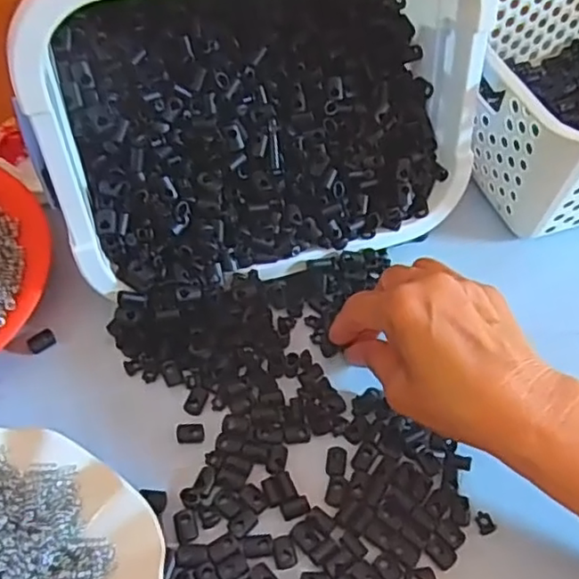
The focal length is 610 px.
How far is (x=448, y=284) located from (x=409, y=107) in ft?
0.473

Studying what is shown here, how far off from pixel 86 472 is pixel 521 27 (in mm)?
466

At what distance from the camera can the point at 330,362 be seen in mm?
377

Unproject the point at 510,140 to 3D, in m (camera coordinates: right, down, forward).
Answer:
(0.144, -0.097, 0.391)

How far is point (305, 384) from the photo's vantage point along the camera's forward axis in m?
0.367

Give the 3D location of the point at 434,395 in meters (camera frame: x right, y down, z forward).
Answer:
(0.071, 0.052, 0.296)

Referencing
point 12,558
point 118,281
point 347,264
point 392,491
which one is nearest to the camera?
point 12,558

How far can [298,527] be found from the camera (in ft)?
1.041

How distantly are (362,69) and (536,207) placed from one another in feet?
0.479

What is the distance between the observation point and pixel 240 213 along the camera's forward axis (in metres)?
0.380

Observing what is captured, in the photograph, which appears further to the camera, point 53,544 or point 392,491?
point 392,491

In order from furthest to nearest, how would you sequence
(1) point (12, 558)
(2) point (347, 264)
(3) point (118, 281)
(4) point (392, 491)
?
1. (2) point (347, 264)
2. (3) point (118, 281)
3. (4) point (392, 491)
4. (1) point (12, 558)

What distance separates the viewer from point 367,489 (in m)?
0.330

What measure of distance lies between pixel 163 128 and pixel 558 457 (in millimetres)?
276

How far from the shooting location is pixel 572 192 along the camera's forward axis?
0.386 m

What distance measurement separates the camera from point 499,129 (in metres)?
0.400

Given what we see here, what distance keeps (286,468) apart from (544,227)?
242 mm

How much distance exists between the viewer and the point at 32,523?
0.964 feet

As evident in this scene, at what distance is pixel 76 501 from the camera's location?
304 mm

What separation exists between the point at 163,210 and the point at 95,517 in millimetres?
168

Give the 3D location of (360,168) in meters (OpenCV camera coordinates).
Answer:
(0.046, -0.078, 0.394)
